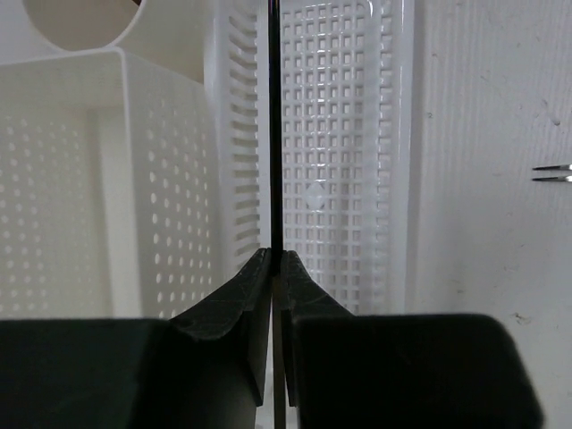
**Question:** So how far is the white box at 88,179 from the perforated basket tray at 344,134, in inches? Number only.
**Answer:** 7.4

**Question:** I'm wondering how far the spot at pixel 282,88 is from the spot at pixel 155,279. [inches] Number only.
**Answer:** 5.3

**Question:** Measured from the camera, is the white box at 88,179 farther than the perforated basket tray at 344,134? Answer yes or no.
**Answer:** yes

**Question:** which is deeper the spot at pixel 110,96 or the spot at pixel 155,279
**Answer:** spot at pixel 110,96

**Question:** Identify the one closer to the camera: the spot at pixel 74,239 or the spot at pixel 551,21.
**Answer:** spot at pixel 551,21

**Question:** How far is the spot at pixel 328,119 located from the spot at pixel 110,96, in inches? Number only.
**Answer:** 5.3

